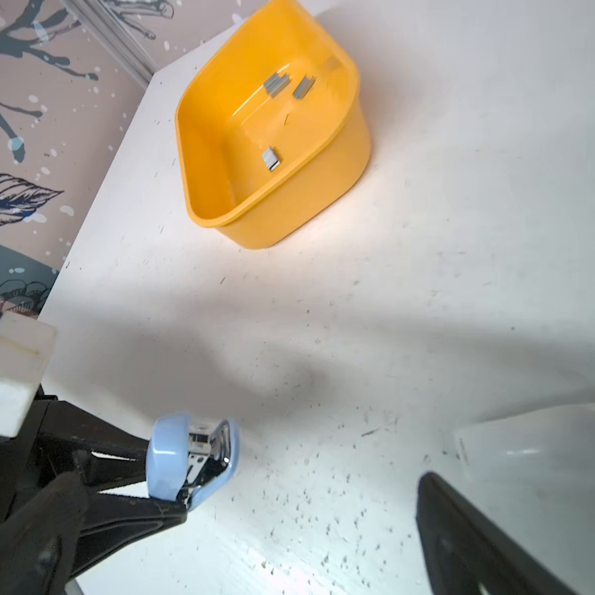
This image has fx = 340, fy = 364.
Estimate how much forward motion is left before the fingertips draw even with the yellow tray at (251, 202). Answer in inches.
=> 7.3 in
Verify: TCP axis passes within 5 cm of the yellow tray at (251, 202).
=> Yep
